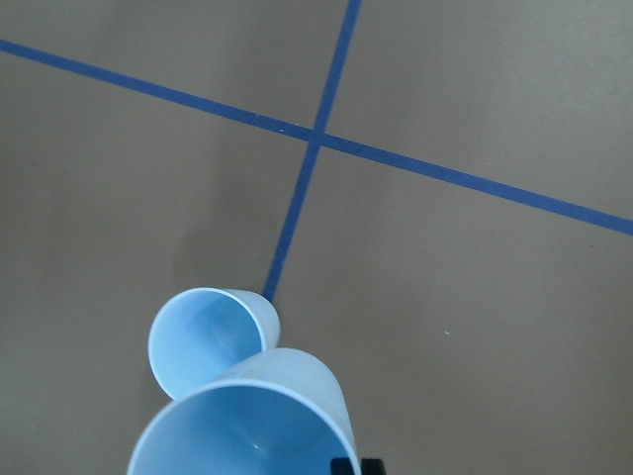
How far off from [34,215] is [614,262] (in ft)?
1.534

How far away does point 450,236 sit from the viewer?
34.5cm

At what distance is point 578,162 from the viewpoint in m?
0.332

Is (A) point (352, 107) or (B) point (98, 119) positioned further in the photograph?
(B) point (98, 119)

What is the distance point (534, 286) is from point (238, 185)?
239mm

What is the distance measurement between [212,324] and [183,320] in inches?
1.51

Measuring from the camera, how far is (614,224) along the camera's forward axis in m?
0.328

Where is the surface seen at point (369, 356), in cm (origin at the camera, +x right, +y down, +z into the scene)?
(4.1, 9.3, 35.3)

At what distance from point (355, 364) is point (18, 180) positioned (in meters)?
0.331

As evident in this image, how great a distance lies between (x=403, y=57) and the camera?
351 millimetres

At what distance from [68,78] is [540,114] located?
0.386m

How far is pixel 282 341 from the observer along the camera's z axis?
36.3 centimetres

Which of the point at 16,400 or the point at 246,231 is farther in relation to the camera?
the point at 16,400

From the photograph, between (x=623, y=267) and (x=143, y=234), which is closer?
(x=623, y=267)

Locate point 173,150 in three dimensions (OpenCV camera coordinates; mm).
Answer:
(-119, -70, 378)

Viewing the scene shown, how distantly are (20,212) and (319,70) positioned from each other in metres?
0.287

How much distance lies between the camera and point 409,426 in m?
0.348

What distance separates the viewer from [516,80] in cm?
33.9

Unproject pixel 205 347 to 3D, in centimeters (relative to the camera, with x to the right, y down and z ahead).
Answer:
(-8.6, 8.6, 35.0)

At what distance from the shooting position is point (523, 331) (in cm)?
33.6

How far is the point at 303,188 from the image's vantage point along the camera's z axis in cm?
36.2
